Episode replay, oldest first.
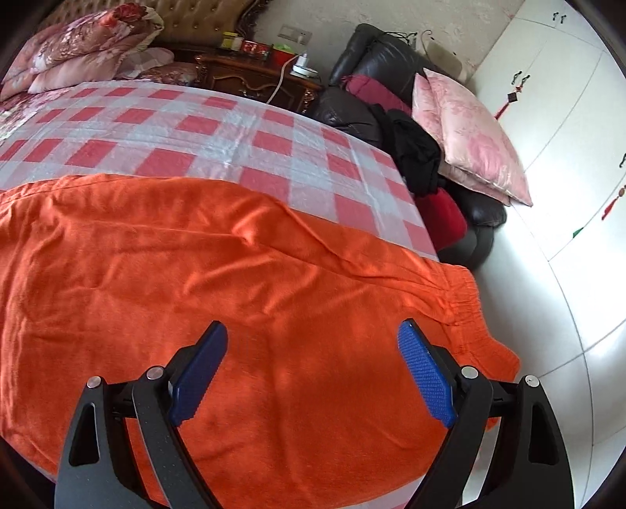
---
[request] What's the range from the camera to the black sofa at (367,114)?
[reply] 26.5 inches
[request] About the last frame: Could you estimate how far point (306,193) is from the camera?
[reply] 10.8 inches
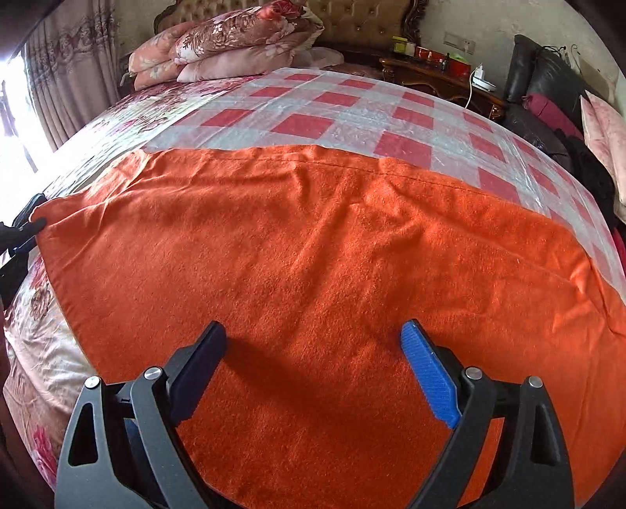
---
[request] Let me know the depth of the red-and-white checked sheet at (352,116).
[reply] 10.2 inches
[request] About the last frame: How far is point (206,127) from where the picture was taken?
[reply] 10.0 inches
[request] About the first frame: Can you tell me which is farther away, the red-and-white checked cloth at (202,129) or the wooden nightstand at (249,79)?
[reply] The wooden nightstand
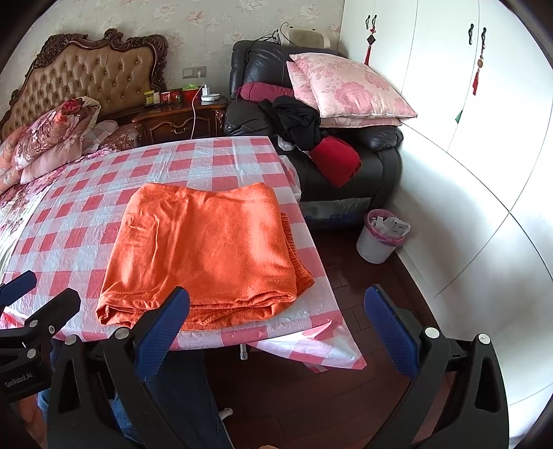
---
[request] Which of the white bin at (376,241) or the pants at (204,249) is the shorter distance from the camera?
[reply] The pants
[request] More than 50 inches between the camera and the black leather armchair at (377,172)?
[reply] No
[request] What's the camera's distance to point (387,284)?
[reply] 39.9 inches
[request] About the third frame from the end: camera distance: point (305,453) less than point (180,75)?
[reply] Yes
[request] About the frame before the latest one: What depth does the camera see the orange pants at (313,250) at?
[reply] 5.5 inches
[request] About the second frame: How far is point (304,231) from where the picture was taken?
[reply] 5.8 inches
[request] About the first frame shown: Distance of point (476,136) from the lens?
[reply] 25.3 inches
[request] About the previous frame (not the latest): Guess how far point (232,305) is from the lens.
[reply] 4.8 inches
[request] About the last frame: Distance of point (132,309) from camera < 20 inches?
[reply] Yes
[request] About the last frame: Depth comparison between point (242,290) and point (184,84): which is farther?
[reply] Point (184,84)
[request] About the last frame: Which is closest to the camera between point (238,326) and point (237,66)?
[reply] Point (238,326)
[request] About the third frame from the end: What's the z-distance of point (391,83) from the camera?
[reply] 33.6 inches
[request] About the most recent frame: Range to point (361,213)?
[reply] 43.0 inches
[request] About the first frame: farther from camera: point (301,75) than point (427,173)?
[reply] Yes
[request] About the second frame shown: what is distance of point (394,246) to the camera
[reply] 5.5 inches
